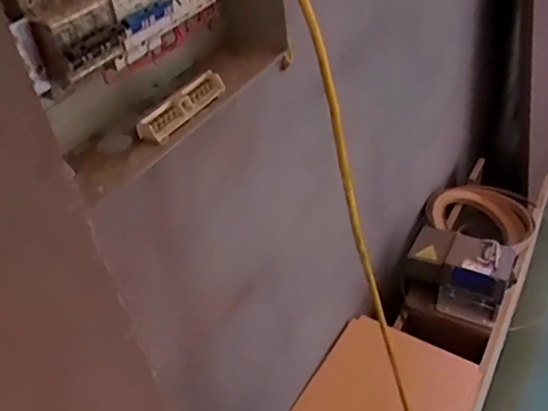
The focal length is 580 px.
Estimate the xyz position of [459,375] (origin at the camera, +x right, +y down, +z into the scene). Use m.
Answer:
(0.389, 0.357, 1.217)

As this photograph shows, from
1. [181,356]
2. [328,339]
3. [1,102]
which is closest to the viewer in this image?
[1,102]

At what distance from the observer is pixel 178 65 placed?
61.1 centimetres

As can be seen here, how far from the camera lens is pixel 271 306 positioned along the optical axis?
49.67 inches

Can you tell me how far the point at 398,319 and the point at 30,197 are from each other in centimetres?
126.6

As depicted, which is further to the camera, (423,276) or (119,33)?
(423,276)

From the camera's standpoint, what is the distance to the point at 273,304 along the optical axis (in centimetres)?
125.9

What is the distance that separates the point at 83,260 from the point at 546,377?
1969mm

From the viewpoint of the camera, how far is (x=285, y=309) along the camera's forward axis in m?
1.269

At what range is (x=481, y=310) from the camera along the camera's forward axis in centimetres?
136.6

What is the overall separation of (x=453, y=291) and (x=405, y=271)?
0.124 meters

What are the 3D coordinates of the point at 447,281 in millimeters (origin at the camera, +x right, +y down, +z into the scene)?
(417, 182, 1398)

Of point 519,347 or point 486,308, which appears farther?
point 519,347

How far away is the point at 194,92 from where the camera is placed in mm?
535

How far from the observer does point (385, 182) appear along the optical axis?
186.7 cm

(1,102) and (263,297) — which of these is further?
(263,297)

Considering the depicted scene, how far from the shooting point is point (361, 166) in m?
1.812

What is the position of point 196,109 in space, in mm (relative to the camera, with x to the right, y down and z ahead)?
(-71, -89, 534)

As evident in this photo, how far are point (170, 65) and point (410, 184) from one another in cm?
137.8

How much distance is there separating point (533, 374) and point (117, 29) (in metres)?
1.890

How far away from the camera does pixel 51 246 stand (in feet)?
0.848

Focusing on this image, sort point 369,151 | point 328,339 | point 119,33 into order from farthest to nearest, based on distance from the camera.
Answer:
point 369,151
point 328,339
point 119,33

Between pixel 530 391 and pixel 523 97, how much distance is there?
3.924 ft
